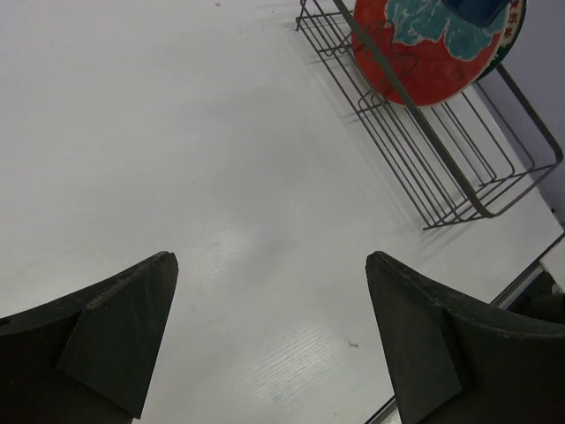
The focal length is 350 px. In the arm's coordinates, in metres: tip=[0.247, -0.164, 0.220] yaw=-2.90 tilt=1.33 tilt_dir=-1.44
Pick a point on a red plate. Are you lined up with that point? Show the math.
Red plate: pixel (436, 52)
Spot straight below the gripper: (193, 318)
Offset right in the picture ~ 0.267 m
Offset up in the picture ~ 0.339 m
Picture right, in the arm's axes = (cos(yaw), sin(yaw)) = (cos(-2.90), sin(-2.90)) = (-0.971, -0.239)
Picture up, in the arm's axes = (-sin(yaw), cos(yaw)) = (0.239, -0.971)
Move = offset right * picture right + offset up * picture up = 0.267 * (-0.971, -0.239) + 0.339 * (0.239, -0.971) = (-0.178, -0.393) m
Goal = tip + move = (0.247, -0.164) + (-0.178, -0.393) = (0.069, -0.557) m
Distance to move = sqrt((-0.178)**2 + (-0.393)**2) = 0.431 m
Lined up (within 0.02 m)? 0.431 >= 0.02, so no
